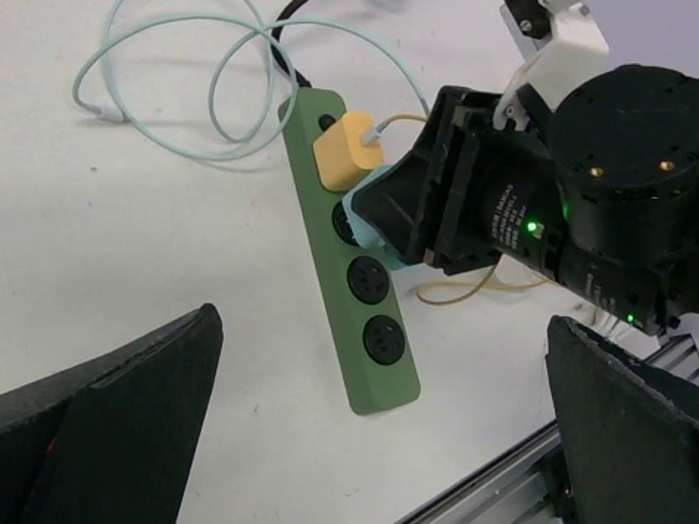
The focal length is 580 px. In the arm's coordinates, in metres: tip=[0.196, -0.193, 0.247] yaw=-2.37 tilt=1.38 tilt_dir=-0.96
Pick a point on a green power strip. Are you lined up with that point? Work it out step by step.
Green power strip: pixel (380, 374)
Where the gripper would land if lowered vertically: (118, 426)
Gap right in the picture: about 0.157 m
Gap up in the picture: about 0.050 m
Picture right, in the arm's axes = (cos(yaw), sin(yaw)) = (cos(-2.37), sin(-2.37)) = (-0.717, -0.697)
Picture up, in the arm's axes = (-sin(yaw), cos(yaw)) = (0.697, -0.717)
Move = gap right * picture right + gap up * picture up = 0.157 * (-0.717, -0.697) + 0.050 * (0.697, -0.717) = (-0.078, -0.145) m
New position = tip + move = (0.196, -0.193) + (-0.078, -0.145) = (0.118, -0.338) m
Length of the move = sqrt((-0.078)^2 + (-0.145)^2) = 0.165 m
Lined up (within 0.02 m)? 0.165 >= 0.02, so no
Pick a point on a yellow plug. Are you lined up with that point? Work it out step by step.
Yellow plug: pixel (346, 161)
Where the gripper would land if lowered vertically: (118, 426)
Gap right in the picture: about 0.092 m
Gap up in the picture: about 0.179 m
Picture right, in the arm's axes = (cos(yaw), sin(yaw)) = (cos(-2.37), sin(-2.37)) = (-0.717, -0.697)
Picture up, in the arm's axes = (-sin(yaw), cos(yaw)) = (0.697, -0.717)
Move = gap right * picture right + gap up * picture up = 0.092 * (-0.717, -0.697) + 0.179 * (0.697, -0.717) = (0.059, -0.192) m
New position = tip + move = (0.196, -0.193) + (0.059, -0.192) = (0.255, -0.385) m
Length of the move = sqrt(0.059^2 + (-0.192)^2) = 0.201 m
Lined up (within 0.02 m)? 0.201 >= 0.02, so no
